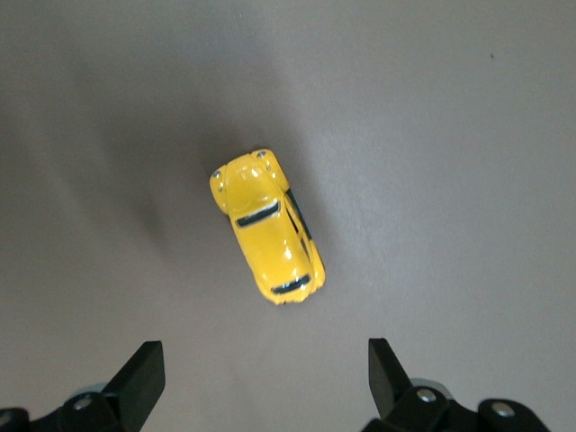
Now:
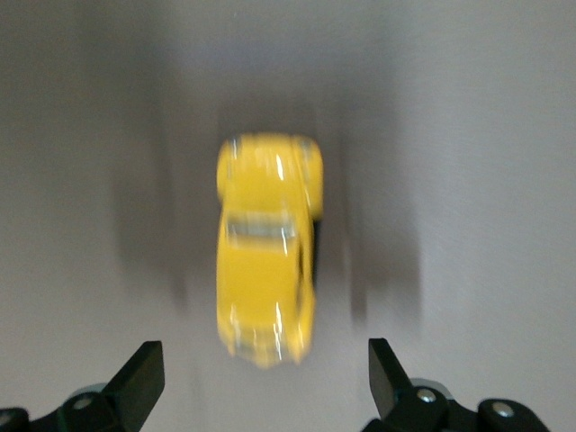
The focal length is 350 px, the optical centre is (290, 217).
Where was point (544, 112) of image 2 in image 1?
[468, 288]
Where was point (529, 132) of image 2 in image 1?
[463, 300]
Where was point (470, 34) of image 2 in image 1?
[414, 261]
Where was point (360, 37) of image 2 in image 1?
[353, 279]
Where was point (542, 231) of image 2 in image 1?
[488, 348]
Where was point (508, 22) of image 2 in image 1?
[433, 250]
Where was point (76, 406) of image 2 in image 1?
on the gripper
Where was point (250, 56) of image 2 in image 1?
[290, 306]
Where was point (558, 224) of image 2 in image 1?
[495, 342]
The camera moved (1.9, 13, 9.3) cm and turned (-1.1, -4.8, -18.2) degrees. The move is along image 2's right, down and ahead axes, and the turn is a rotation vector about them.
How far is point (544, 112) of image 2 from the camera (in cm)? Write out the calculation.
Match in image 1: (468, 288)
Lens distortion: small
Without the rotation = (468, 288) rotated by (1.1, 4.8, 18.2) degrees = (473, 343)
Shift in y = 343 − 112 = 231 px
Pixels from centre = 343 − 217 = 126 px
Depth = (focal length × move down − pixels from centre × move ahead) ÷ shift = (350 × 13 − 126 × 9.3) ÷ 231 = (4550 − 1171.8) ÷ 231 = 3378.2 ÷ 231 = 14.6 cm
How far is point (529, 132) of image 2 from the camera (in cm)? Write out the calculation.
Match in image 1: (463, 300)
Lens distortion: small
Without the rotation = (463, 300) rotated by (1.1, 4.8, 18.2) degrees = (464, 353)
Shift in y = 353 − 132 = 221 px
Pixels from centre = 353 − 217 = 136 px
Depth = (focal length × move down − pixels from centre × move ahead) ÷ shift = (350 × 13 − 136 × 9.3) ÷ 221 = (4550 − 1264.8) ÷ 221 = 3285.2 ÷ 221 = 14.9 cm
